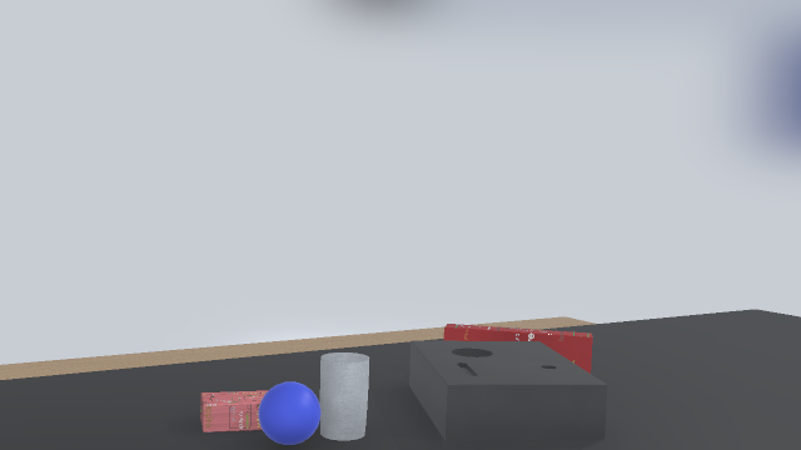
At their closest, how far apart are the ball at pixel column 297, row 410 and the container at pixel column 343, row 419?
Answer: 8 mm
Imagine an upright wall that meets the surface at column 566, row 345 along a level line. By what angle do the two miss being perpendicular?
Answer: 90 deg
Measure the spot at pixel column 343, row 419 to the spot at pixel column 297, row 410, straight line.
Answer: 58 mm
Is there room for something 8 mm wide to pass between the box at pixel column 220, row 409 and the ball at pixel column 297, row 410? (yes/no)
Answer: yes
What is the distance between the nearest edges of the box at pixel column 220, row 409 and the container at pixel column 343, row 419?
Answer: 37 mm
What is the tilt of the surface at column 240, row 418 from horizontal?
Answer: 90 deg
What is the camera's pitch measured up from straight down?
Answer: 86 deg
